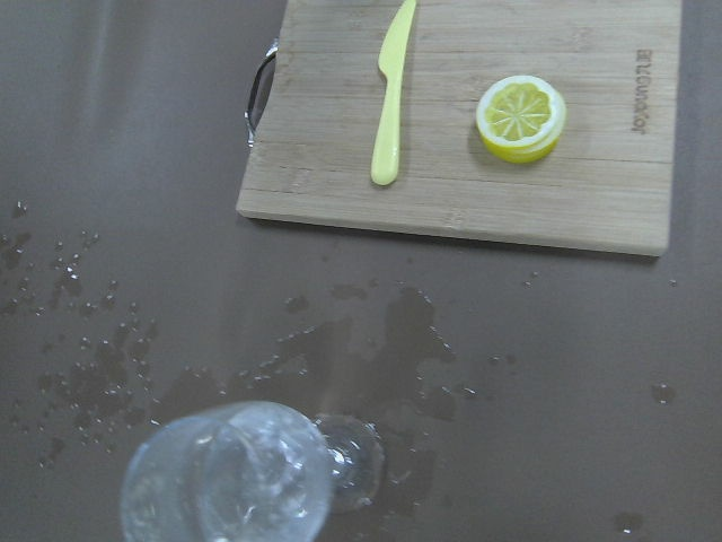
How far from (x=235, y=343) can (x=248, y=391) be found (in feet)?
0.13

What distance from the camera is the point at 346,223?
0.42 metres

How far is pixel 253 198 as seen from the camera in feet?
1.45

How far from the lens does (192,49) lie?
52.4cm

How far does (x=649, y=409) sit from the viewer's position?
34.3 cm

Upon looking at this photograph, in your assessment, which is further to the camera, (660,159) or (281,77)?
(281,77)

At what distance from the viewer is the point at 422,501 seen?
1.191 ft

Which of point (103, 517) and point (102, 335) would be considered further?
point (102, 335)

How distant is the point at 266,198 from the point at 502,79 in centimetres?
21.3

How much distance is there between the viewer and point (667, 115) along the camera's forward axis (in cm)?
37.3

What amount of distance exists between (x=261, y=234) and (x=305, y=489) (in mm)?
255

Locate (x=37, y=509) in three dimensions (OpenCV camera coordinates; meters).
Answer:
(-0.273, 0.202, 0.436)

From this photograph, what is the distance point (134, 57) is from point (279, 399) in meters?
0.39

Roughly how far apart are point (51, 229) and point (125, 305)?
0.411 ft

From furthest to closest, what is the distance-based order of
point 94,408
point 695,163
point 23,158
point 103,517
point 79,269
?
point 23,158 → point 79,269 → point 94,408 → point 103,517 → point 695,163

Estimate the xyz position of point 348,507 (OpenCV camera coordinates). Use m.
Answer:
(-0.010, 0.171, 0.375)

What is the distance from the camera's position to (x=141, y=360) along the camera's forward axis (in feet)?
1.47

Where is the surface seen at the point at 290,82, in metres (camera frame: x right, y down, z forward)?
(-0.064, -0.165, 0.463)

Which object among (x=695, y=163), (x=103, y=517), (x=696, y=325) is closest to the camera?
(x=696, y=325)

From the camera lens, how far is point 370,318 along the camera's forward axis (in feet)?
1.33

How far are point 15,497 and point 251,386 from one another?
234 millimetres

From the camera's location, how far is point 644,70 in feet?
1.26

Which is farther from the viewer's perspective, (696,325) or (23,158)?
(23,158)
